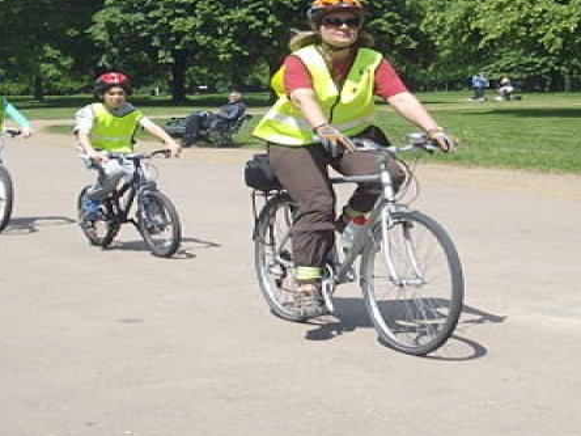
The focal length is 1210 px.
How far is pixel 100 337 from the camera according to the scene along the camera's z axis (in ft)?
22.9

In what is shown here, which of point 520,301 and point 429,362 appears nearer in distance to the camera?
point 429,362

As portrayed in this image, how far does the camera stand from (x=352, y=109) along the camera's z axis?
6.77 meters

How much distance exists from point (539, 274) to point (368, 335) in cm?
233

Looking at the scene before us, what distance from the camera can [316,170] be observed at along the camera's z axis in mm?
6826

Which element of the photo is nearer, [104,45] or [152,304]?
[152,304]

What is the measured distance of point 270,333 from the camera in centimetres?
699

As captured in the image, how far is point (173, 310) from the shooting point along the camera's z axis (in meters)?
7.77

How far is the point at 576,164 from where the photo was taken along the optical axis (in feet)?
61.5

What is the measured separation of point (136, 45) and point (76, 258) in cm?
4645

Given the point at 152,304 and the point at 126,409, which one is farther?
the point at 152,304

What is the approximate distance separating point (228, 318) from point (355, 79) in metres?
1.75

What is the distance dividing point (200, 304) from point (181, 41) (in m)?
43.6

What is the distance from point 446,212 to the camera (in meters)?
12.9

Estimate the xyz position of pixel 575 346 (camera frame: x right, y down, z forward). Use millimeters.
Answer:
(1510, 685, 6303)

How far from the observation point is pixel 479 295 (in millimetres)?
7979

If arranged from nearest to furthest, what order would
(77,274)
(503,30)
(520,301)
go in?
(520,301)
(77,274)
(503,30)

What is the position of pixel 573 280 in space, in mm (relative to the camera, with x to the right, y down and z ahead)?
(1998, 448, 8371)

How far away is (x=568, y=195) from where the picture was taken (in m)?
14.6

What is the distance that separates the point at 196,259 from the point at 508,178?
817 cm

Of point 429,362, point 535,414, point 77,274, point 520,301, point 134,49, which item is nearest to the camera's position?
point 535,414

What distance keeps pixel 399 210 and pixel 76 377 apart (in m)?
1.83

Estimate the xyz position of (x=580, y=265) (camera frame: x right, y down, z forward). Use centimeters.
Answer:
(222, 37, 909)
